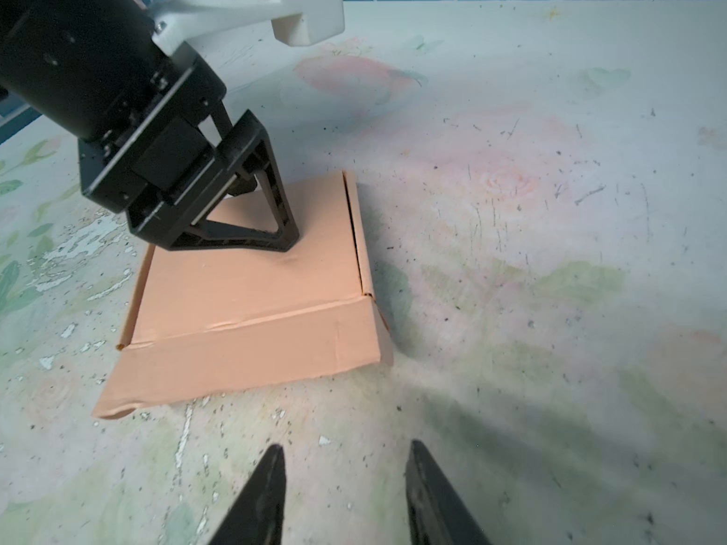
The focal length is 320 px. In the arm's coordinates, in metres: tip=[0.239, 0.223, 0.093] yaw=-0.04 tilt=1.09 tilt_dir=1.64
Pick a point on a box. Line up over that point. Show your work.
Box: at (240, 318)
Going straight down, the gripper lands at: (373, 481)
Error right in the picture ~ -0.066 m
Error up in the picture ~ 0.070 m
Picture right, in the arm's axes = (cos(yaw), sin(yaw)) = (cos(-0.04), sin(-0.04)) = (0.999, -0.040)
Picture up, in the arm's axes = (-sin(yaw), cos(yaw)) = (0.040, 0.999)
Move = error right * picture right + error up * picture up = -0.066 * (0.999, -0.040) + 0.070 * (0.040, 0.999) = (-0.063, 0.073) m
Goal = tip + move = (0.239, 0.223) + (-0.063, 0.073) = (0.176, 0.296) m
Distance to move = sqrt((-0.063)**2 + 0.073**2) = 0.096 m
Lined up to begin with (within 0.02 m)? 0.096 >= 0.02, so no
